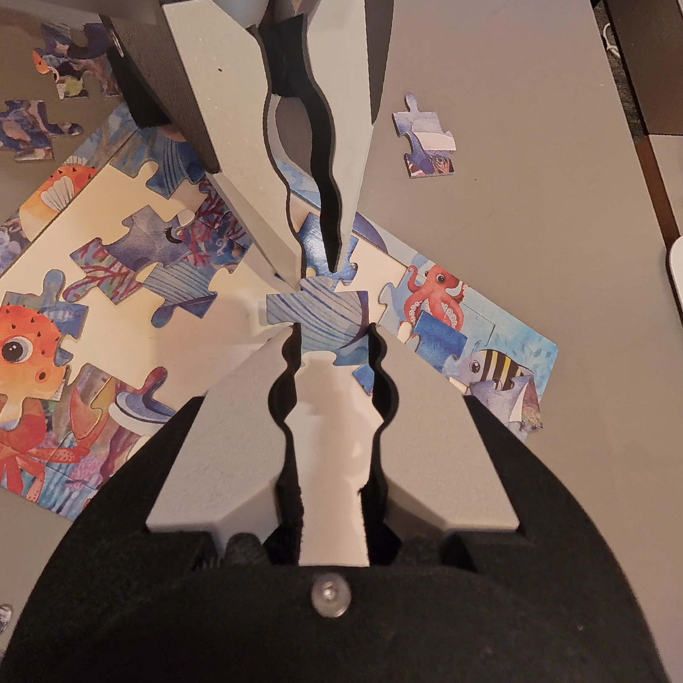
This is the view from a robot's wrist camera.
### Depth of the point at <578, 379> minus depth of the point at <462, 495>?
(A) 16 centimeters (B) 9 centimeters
A

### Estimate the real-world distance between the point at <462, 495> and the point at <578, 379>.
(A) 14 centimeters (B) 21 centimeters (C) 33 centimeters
B

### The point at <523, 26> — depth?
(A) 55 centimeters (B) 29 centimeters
B

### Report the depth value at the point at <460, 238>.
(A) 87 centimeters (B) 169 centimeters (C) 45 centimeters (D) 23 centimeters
D

